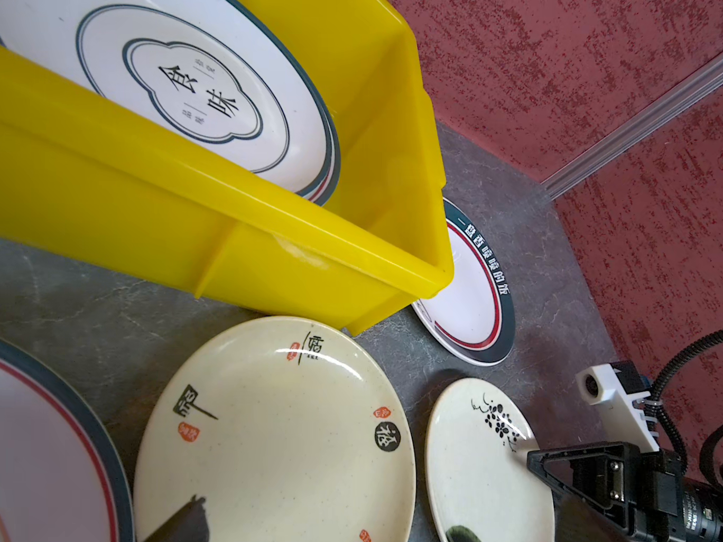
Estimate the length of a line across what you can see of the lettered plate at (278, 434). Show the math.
Real size ≈ 15.2 cm
Edges: (136, 475), (415, 475)
Size in the image = 415 − 136 = 279 px
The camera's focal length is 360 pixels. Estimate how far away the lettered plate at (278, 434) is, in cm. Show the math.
Distance = focal length × real size / size in the image = 360 × 15.2 / 279 = 19.6 cm
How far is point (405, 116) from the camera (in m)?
0.253
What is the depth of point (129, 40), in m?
0.210
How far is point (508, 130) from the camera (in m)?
0.622
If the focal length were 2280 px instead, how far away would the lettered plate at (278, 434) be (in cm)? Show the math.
Distance = focal length × real size / size in the image = 2280 × 15.2 / 279 = 124.2 cm
